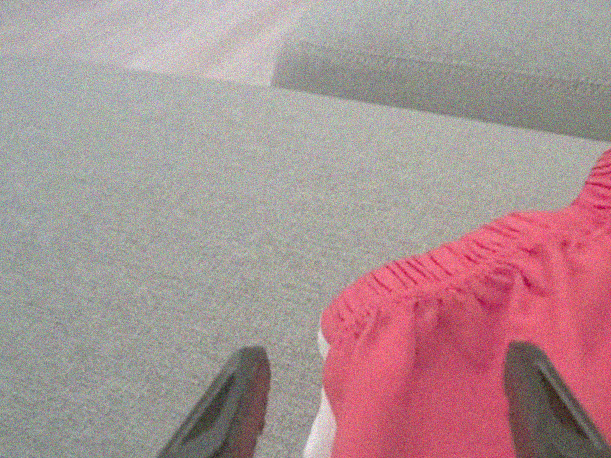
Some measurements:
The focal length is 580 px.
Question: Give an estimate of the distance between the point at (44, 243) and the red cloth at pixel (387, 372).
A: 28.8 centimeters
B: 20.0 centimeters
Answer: B

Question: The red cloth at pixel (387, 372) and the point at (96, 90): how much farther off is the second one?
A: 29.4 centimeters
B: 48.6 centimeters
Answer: A

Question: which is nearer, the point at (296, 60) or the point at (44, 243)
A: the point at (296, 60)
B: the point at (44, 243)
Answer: B

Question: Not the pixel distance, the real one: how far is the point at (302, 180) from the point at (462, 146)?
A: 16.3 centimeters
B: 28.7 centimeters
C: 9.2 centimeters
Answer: C

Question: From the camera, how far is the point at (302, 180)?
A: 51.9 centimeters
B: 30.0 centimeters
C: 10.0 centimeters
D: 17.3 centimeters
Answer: B

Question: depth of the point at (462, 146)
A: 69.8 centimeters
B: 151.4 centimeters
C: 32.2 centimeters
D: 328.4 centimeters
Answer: C

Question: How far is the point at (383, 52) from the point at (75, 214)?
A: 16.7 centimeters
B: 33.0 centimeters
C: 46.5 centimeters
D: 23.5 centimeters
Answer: B

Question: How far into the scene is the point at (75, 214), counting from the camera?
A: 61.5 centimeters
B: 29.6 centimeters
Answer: B

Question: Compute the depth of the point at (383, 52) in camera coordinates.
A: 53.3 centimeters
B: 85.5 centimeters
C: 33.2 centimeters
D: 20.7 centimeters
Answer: A

